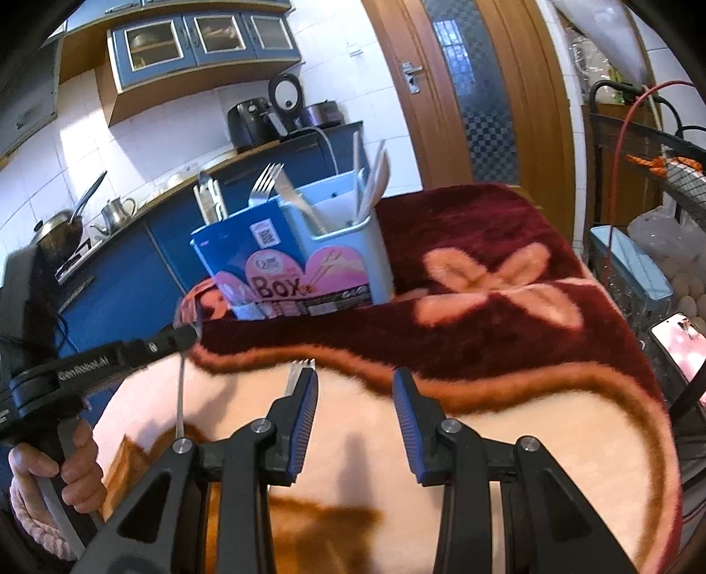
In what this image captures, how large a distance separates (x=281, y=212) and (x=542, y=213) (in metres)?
1.439

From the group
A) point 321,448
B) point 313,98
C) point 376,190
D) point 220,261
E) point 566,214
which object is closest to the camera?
point 321,448

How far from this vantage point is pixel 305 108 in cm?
112.3

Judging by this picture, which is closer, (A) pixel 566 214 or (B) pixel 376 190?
(B) pixel 376 190

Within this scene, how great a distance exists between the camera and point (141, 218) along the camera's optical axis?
54.4 cm

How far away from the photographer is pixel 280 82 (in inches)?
43.10

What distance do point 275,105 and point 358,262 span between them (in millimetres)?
1489

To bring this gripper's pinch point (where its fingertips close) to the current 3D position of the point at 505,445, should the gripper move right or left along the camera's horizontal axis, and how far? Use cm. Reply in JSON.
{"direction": "right", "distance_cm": 4.9}

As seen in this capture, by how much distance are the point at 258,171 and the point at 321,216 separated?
0.776m

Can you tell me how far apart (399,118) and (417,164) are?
0.280m

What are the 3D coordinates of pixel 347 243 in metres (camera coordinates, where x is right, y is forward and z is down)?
(-0.006, 0.215, -0.051)

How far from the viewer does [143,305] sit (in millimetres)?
588

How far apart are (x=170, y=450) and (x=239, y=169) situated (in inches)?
37.22

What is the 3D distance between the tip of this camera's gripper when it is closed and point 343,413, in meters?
0.048

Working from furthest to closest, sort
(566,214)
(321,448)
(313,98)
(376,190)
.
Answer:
(313,98) > (566,214) > (376,190) > (321,448)

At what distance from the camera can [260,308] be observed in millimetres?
274

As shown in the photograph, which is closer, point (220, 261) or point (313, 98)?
point (220, 261)

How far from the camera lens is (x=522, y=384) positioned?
0.137m

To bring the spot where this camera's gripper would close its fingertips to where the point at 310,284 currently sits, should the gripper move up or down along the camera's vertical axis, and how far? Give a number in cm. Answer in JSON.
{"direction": "up", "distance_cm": 5.6}

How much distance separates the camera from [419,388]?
0.533 feet

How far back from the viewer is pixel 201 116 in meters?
0.988

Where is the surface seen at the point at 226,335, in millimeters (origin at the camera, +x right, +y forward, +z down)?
(-141, 276, 32)

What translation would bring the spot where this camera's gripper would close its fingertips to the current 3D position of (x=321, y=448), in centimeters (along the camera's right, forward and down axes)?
(-2.1, 1.9, 5.0)

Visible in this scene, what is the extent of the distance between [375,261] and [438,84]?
1.306 m

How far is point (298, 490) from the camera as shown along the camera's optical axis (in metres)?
0.128

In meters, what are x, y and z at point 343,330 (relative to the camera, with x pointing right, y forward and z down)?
(-0.009, 0.229, 0.020)

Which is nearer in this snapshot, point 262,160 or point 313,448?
point 313,448
